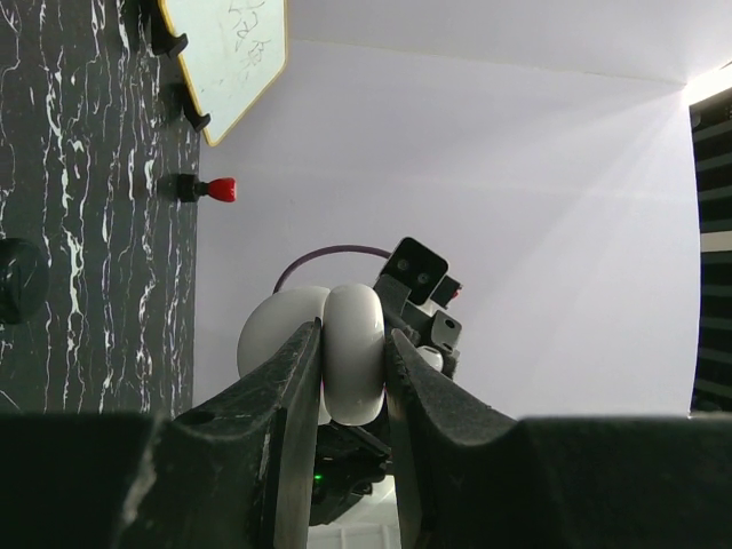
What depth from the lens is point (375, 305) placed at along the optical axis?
143mm

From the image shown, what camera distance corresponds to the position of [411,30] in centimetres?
78.7

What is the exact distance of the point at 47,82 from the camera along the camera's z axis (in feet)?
0.987

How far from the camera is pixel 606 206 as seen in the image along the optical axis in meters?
0.859

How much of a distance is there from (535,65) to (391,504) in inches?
33.09

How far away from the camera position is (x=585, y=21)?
0.745 meters

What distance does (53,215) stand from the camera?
31.3cm

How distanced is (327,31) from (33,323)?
711 millimetres

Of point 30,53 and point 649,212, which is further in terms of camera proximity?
point 649,212

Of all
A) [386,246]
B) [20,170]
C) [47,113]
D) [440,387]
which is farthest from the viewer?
[386,246]

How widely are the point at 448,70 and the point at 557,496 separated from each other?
92.8 cm

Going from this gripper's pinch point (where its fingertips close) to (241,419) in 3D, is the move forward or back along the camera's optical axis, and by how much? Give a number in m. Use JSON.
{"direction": "back", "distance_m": 0.076}

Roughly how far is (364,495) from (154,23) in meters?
0.522

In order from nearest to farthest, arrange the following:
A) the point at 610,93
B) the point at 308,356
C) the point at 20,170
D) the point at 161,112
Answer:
1. the point at 308,356
2. the point at 20,170
3. the point at 161,112
4. the point at 610,93

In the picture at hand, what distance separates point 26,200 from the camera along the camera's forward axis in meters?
0.282

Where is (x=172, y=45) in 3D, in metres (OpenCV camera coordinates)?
(-0.201, -0.251, 0.480)

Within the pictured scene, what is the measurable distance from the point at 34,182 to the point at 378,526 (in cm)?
47.1

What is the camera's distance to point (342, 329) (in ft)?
0.438

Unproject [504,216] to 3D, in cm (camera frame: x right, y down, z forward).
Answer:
(27.5, -11.4, 83.8)

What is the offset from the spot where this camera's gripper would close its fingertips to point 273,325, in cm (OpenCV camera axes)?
(-2.8, -0.2, 1.0)

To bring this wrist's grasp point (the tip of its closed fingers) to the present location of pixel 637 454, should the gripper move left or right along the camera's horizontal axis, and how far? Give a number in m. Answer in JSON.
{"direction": "right", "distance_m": 0.022}

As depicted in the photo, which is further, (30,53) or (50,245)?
(50,245)

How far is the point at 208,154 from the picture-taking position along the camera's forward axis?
0.780 metres

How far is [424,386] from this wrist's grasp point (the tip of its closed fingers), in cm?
6.0

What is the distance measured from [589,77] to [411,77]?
363 millimetres

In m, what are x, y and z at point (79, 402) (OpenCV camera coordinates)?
(-0.223, 0.100, 0.355)

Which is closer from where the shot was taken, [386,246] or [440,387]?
[440,387]
